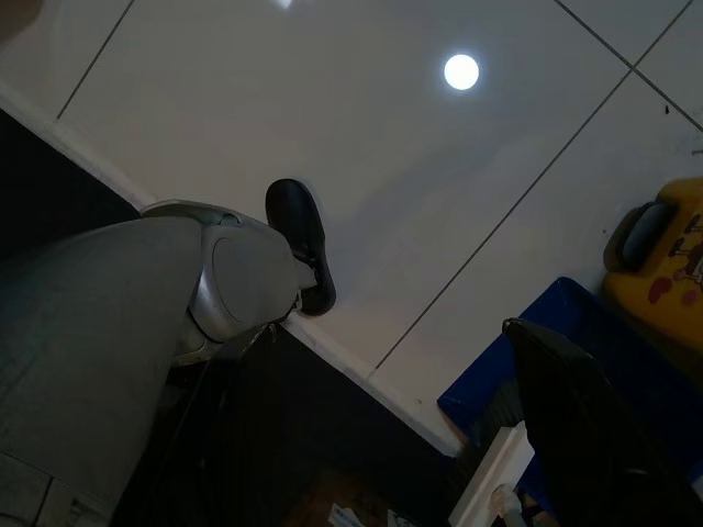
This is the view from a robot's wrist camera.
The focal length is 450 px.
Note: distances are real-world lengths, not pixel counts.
Question: Measure the spot at (302, 231) to the spot at (296, 346), straight line. Roughly is fine. Reply in plain English.
Answer: It's about 18 cm.

Question: Depth estimate for the spot at (213, 88), please. Roughly is fine. Reply in plain English.
Answer: The depth is 59 cm.

Question: For this image, determine the depth of the spot at (378, 374). Roughly is fine. Reply in plain English.
Answer: The depth is 64 cm.

Question: Distance of the spot at (639, 164) from the lens? Roughly is fine. Reply in plain English.
Answer: Roughly 58 cm from the viewpoint.

Question: Say the depth of the spot at (302, 231). Roughly is fine. Reply in plain English.
Answer: Around 59 cm.

Question: Taking depth into account, what's the distance between the spot at (213, 88) and the spot at (534, 100)? Roughly is fine. Reply in plain English.
Answer: Looks like 43 cm.

Question: Estimate the camera's range to the spot at (296, 346). Roughly is fine. Reply in plain English.
Answer: Maybe 65 cm.

